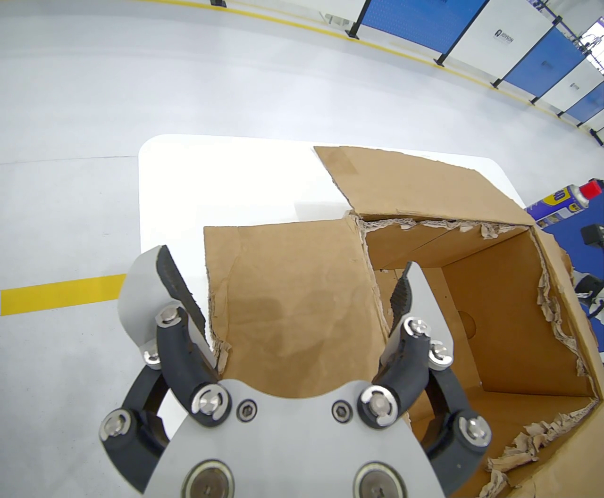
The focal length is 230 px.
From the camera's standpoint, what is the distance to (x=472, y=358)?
36.5 cm

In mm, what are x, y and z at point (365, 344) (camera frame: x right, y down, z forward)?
(47, 58, 144)

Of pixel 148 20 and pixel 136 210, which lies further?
pixel 148 20

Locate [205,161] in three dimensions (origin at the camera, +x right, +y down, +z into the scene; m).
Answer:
(-0.139, -0.146, 0.354)

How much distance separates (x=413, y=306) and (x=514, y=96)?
214.35 inches

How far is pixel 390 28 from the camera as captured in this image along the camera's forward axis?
2.316 meters

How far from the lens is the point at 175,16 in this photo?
5.246ft

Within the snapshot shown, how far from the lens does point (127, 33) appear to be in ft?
4.560

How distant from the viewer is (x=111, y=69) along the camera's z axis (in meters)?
1.233

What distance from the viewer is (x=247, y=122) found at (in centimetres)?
136.2

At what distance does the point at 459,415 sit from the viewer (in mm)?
64

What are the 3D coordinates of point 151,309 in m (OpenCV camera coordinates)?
(-0.055, 0.021, 0.086)

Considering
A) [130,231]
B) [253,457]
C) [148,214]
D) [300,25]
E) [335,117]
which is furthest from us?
[300,25]

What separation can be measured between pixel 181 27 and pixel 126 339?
2.170m

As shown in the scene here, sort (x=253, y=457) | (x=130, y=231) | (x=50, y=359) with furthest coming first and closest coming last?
1. (x=130, y=231)
2. (x=50, y=359)
3. (x=253, y=457)

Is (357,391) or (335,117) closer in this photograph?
(357,391)

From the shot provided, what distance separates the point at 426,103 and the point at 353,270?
281.0 cm

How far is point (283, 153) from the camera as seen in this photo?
412 mm

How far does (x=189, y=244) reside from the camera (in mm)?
297

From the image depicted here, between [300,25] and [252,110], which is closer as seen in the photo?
[252,110]

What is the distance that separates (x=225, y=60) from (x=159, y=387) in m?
2.090

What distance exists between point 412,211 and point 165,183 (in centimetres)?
32.0

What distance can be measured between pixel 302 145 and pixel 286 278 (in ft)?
1.189
